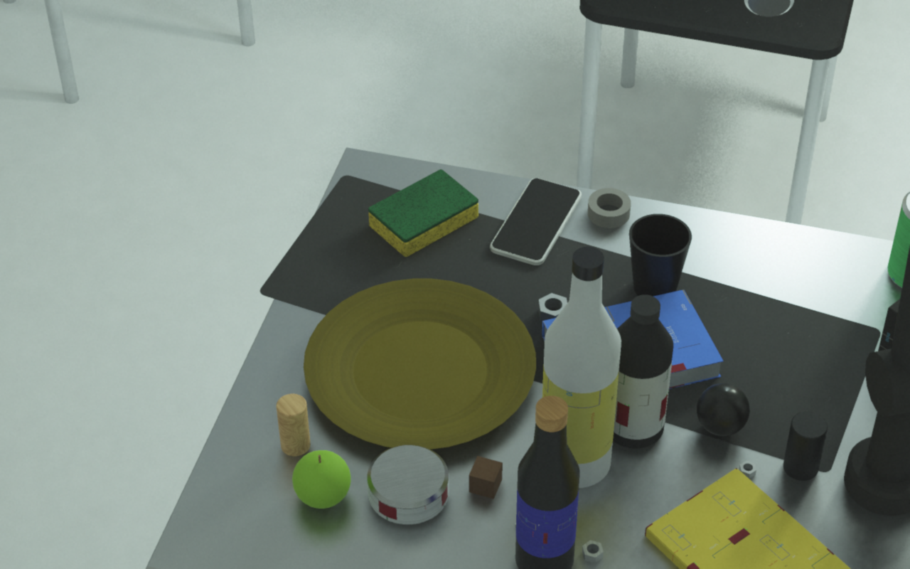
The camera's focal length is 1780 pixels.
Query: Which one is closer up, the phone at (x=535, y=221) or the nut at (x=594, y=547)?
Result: It looks like the nut is nearer.
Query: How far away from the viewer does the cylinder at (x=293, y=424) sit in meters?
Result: Looks like 1.87 m.
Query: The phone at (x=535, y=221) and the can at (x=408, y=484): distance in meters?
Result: Just about 0.45 m.
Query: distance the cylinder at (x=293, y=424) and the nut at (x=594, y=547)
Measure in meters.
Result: Approximately 0.34 m.
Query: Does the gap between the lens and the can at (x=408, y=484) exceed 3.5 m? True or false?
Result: false
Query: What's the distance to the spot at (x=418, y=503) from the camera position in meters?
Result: It's roughly 1.82 m from the lens.
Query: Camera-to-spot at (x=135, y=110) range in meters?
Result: About 3.48 m.
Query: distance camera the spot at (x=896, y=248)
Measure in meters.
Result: Estimated at 2.06 m.
